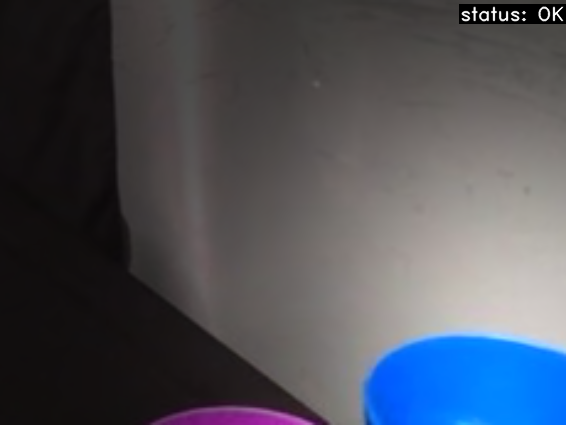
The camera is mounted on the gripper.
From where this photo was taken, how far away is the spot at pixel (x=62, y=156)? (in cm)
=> 87.3 cm
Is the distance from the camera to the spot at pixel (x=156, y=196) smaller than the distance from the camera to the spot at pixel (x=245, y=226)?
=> no
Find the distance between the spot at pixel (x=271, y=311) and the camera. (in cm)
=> 98.6 cm
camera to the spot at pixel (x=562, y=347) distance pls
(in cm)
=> 67.0 cm
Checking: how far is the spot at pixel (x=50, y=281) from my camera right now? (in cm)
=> 59.0 cm
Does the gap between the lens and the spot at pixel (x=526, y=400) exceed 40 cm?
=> no
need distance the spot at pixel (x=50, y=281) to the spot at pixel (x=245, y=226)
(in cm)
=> 41.5 cm
